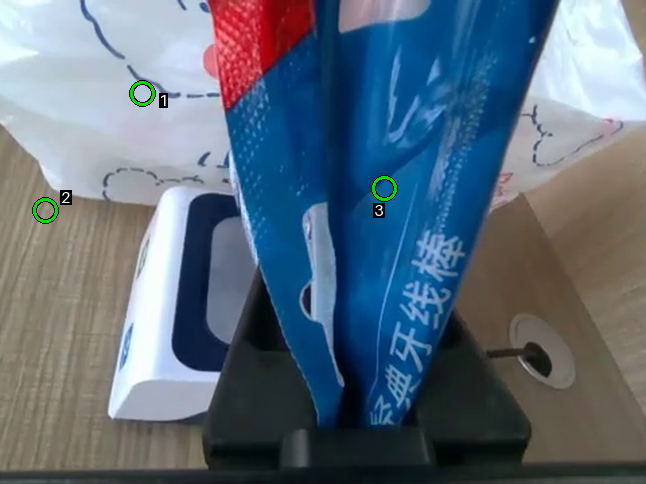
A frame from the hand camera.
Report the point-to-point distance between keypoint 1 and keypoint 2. 8.1 centimeters
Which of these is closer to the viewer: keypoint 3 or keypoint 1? keypoint 3
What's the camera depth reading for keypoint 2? 20.6 centimeters
